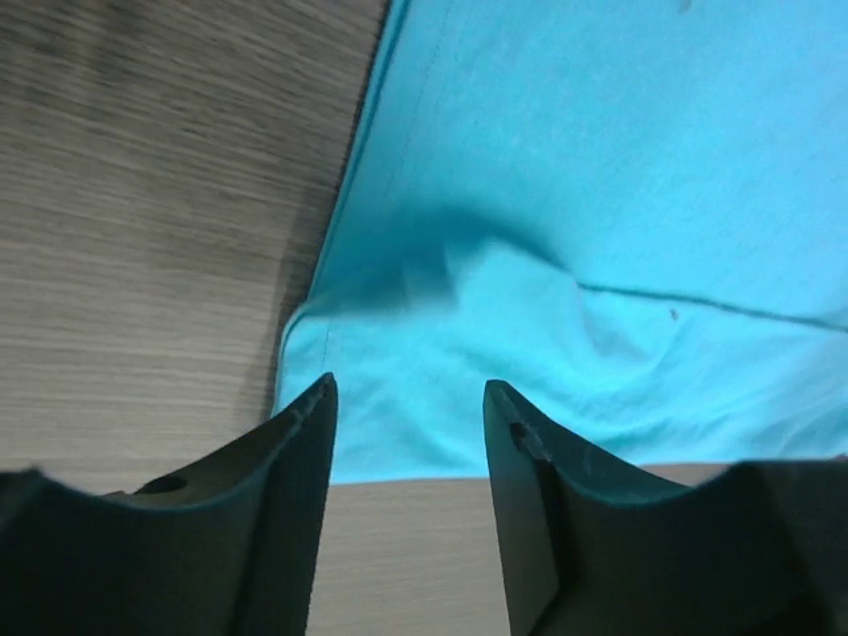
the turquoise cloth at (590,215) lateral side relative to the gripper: Right.
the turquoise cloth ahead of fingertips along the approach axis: 76 millimetres.
